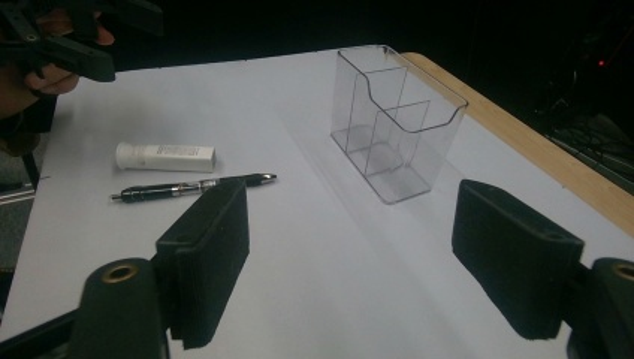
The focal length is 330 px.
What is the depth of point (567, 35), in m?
1.366
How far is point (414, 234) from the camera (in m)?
0.293
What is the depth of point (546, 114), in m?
1.674
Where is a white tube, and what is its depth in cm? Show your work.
Location: (168, 157)
Opposite edges: (117, 155), (214, 159)
Size in pixels = sqrt((214 - 117)^2 + (159 - 155)^2) = 97 px
Real size ≈ 9.2 cm
Distance = focal length * real size / size in pixels = 330 * 9.2 / 97 = 31.3 cm
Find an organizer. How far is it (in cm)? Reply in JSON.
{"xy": [396, 109], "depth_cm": 29.7}
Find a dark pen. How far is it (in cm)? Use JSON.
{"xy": [139, 193], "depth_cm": 29.3}
